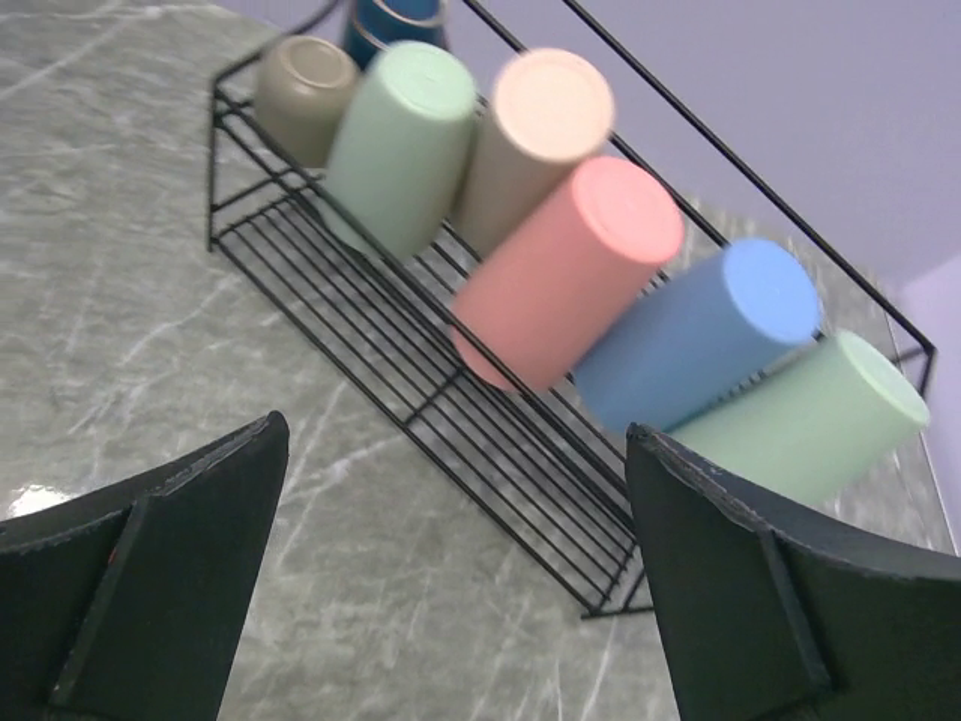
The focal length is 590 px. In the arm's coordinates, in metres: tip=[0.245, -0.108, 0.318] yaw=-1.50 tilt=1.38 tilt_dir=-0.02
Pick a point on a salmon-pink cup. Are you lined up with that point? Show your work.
Salmon-pink cup: at (556, 286)
Spot straight below the gripper: (286, 578)
Gap right in the picture ≈ 0.075 m
Gap up in the picture ≈ 0.108 m
Picture right, in the arm's axes = (cos(yaw), sin(yaw)) = (cos(-1.50), sin(-1.50)) = (0.071, -0.997)
Picture up, in the arm's axes = (-sin(yaw), cos(yaw)) = (0.997, 0.071)
Move = gap right × picture right + gap up × picture up = 0.075 × (0.071, -0.997) + 0.108 × (0.997, 0.071) = (0.113, -0.067) m
Goal = tip + move = (0.245, -0.108) + (0.113, -0.067) = (0.358, -0.175) m
Distance to move = √(0.113² + (-0.067)²) = 0.131 m
Lined up (within 0.02 m)? 0.131 ≥ 0.02, so no
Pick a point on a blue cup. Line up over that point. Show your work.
Blue cup: at (692, 338)
Spot straight below the gripper: (286, 578)
Gap right in the picture ≈ 0.152 m
Gap up in the picture ≈ 0.096 m
Picture right, in the arm's axes = (cos(yaw), sin(yaw)) = (cos(-1.50), sin(-1.50)) = (0.071, -0.997)
Picture up, in the arm's axes = (-sin(yaw), cos(yaw)) = (0.997, 0.071)
Move = gap right × picture right + gap up × picture up = 0.152 × (0.071, -0.997) + 0.096 × (0.997, 0.071) = (0.107, -0.145) m
Goal = tip + move = (0.245, -0.108) + (0.107, -0.145) = (0.352, -0.253) m
Distance to move = √(0.107² + (-0.145)²) = 0.180 m
Lined up before the move (within 0.02 m)? 0.180 ≥ 0.02, so no
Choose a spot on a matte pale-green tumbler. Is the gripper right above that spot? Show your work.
Matte pale-green tumbler: at (819, 421)
Spot straight below the gripper: (286, 578)
Gap right in the picture ≈ 0.207 m
Gap up in the picture ≈ 0.055 m
Picture right, in the arm's axes = (cos(yaw), sin(yaw)) = (cos(-1.50), sin(-1.50)) = (0.071, -0.997)
Picture up, in the arm's axes = (-sin(yaw), cos(yaw)) = (0.997, 0.071)
Move = gap right × picture right + gap up × picture up = 0.207 × (0.071, -0.997) + 0.055 × (0.997, 0.071) = (0.070, -0.202) m
Goal = tip + move = (0.245, -0.108) + (0.070, -0.202) = (0.315, -0.310) m
Distance to move = √(0.070² + (-0.202)²) = 0.214 m
Lined up (within 0.02 m)? 0.214 ≥ 0.02, so no
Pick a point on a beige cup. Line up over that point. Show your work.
Beige cup: at (308, 75)
Spot straight below the gripper: (286, 578)
Gap right in the picture ≈ -0.053 m (as if seen from straight overhead; perspective puts the point's pixel right of the landing spot)
Gap up in the picture ≈ 0.243 m
Picture right, in the arm's axes = (cos(yaw), sin(yaw)) = (cos(-1.50), sin(-1.50)) = (0.071, -0.997)
Picture up, in the arm's axes = (-sin(yaw), cos(yaw)) = (0.997, 0.071)
Move = gap right × picture right + gap up × picture up = -0.053 × (0.071, -0.997) + 0.243 × (0.997, 0.071) = (0.239, 0.070) m
Goal = tip + move = (0.245, -0.108) + (0.239, 0.070) = (0.484, -0.038) m
Distance to move = √(0.239² + 0.070²) = 0.249 m
Lined up before the move (within 0.02 m)? 0.249 ≥ 0.02, so no
